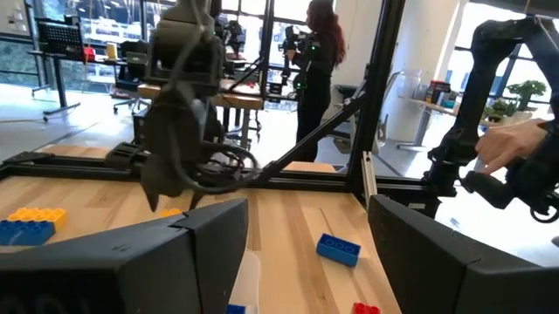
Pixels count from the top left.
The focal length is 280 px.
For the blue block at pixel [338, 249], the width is 3 centimetres.
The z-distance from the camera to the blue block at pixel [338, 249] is 44 centimetres.
